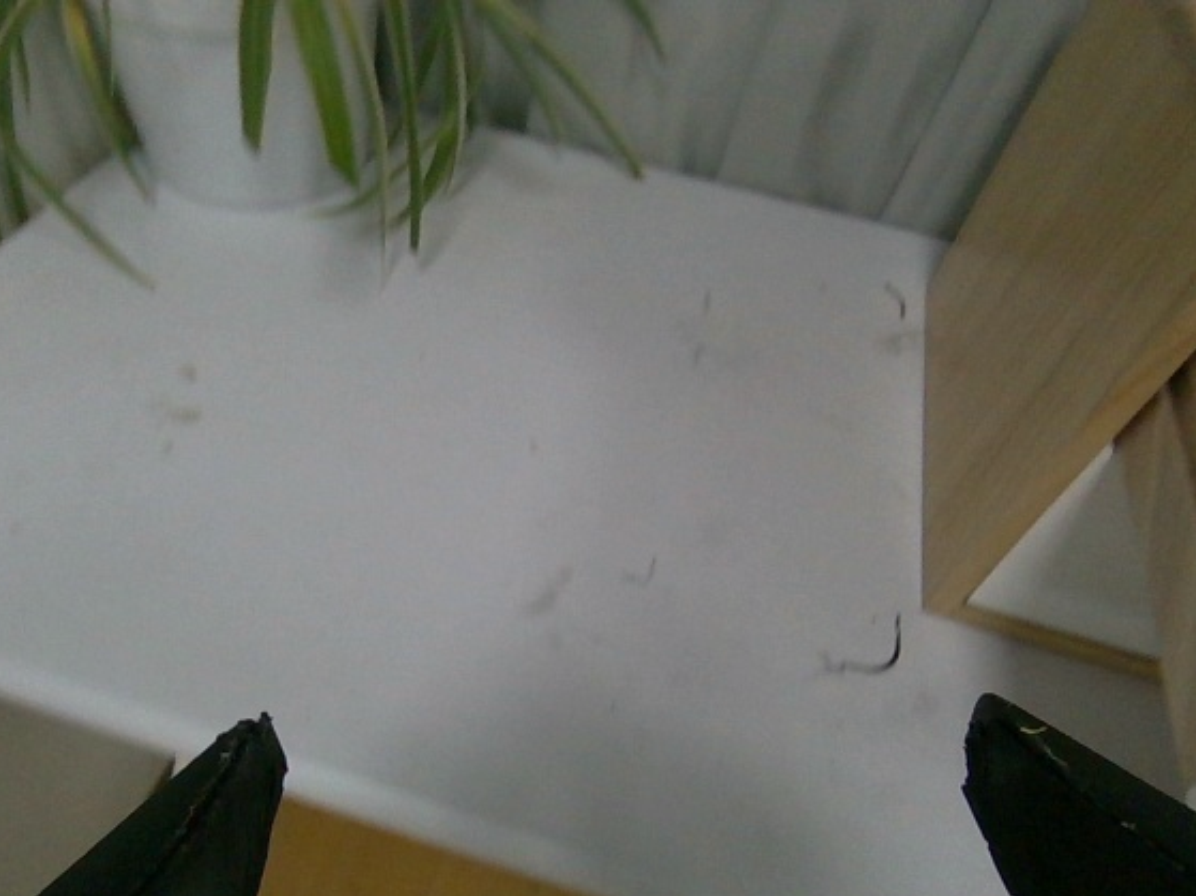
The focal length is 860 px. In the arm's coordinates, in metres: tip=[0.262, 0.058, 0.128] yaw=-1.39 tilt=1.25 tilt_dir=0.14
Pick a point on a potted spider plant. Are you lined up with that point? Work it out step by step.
Potted spider plant: at (354, 52)
Spot straight below the gripper: below the picture
Error right in the picture ≈ -0.087 m
Error up in the picture ≈ 0.420 m
Picture right, in the arm's axes = (cos(yaw), sin(yaw)) = (cos(-1.39), sin(-1.39)) = (0.180, -0.984)
Picture up, in the arm's axes = (-sin(yaw), cos(yaw)) = (0.984, 0.180)
Move = error right × picture right + error up × picture up = -0.087 × (0.180, -0.984) + 0.420 × (0.984, 0.180) = (0.398, 0.161) m
New position = tip + move = (0.262, 0.058) + (0.398, 0.161) = (0.660, 0.219) m
Length of the move = √(0.398² + 0.161²) = 0.429 m
Lined up (within 0.02 m)? 0.429 ≥ 0.02, so no
